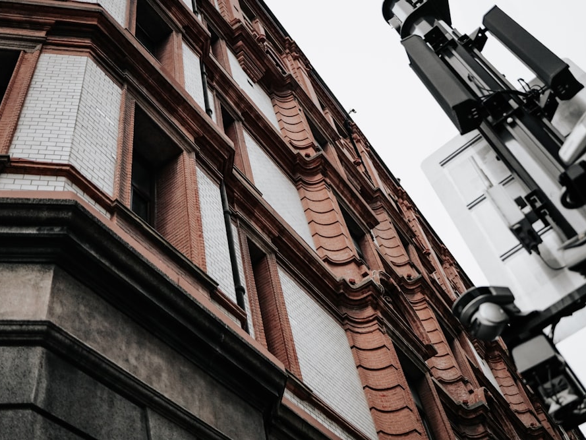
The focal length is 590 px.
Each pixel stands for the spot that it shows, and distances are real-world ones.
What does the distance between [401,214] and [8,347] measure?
2684 cm

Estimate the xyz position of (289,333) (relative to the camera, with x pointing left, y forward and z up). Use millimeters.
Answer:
(73, 10851, -2083)

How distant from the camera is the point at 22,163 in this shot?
6622 mm

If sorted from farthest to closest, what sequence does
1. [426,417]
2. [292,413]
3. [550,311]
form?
[426,417] → [292,413] → [550,311]

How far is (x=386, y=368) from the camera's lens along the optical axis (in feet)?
42.2

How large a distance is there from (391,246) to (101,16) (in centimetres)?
1847

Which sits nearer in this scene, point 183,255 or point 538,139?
point 538,139

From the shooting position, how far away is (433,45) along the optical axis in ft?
18.7

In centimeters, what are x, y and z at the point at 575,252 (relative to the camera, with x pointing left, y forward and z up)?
(-176, 370, -21)

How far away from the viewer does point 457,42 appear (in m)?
5.55

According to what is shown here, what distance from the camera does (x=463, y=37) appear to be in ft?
18.6

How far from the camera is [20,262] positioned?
18.0 ft

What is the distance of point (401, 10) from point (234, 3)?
20102 millimetres

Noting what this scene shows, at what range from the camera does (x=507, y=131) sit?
4663 mm

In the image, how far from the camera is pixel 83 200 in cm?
606

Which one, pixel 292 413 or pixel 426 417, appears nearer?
pixel 292 413

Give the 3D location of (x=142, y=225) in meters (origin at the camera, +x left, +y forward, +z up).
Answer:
(1.86, 7.25, -0.07)

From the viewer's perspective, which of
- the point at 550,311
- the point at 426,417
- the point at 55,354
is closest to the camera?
the point at 550,311

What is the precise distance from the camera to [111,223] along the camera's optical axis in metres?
6.38

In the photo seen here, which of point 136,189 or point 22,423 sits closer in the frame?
point 22,423

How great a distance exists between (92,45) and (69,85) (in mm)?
1303

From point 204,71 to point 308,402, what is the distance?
26.3 feet

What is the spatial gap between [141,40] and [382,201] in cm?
1690
